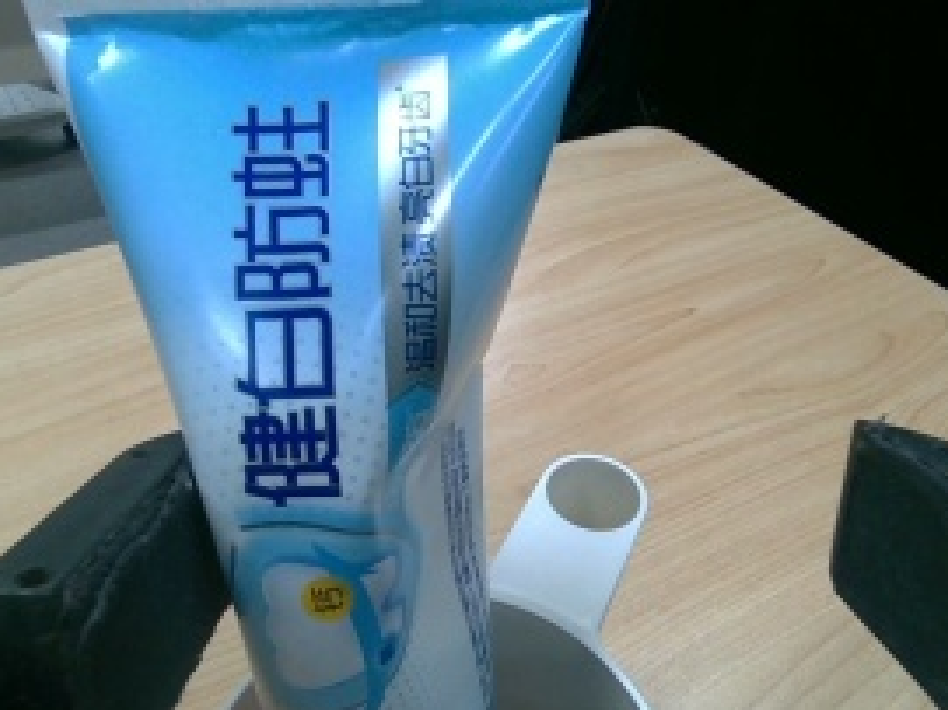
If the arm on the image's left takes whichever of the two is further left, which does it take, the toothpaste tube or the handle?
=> the toothpaste tube
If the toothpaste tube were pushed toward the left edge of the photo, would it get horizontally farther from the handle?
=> yes
